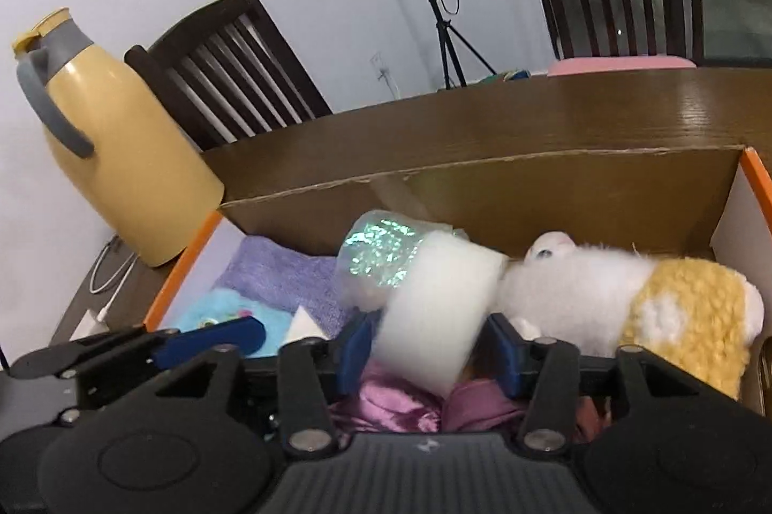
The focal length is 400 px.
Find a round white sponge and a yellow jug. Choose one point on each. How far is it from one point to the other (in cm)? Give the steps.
Round white sponge: pixel (432, 320), depth ~ 12.1 cm
Yellow jug: pixel (117, 144), depth ~ 29.1 cm
Offset across the image ~ 32.5 cm
Depth offset = 29.1 - 12.1 = 17.0 cm
Straight-line distance = sqrt(offset across the image**2 + depth offset**2) = sqrt(32.5**2 + 17.0**2) = 36.7 cm
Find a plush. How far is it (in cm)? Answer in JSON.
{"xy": [694, 313], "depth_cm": 11.2}
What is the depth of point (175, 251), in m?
0.375
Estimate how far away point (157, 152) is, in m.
0.335
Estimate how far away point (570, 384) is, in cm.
7.5
